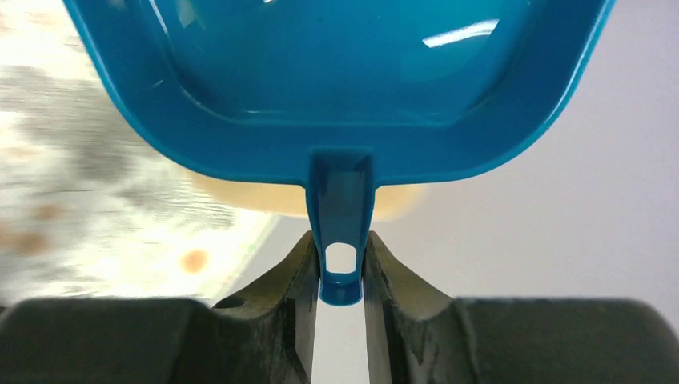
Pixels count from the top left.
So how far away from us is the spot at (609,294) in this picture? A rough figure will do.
27 cm
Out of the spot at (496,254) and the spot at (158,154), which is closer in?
the spot at (496,254)
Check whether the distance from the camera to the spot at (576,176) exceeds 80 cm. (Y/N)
N
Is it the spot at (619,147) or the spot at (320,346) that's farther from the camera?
the spot at (320,346)
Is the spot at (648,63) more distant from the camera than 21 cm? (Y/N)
Y
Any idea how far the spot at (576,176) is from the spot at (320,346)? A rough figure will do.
33 cm
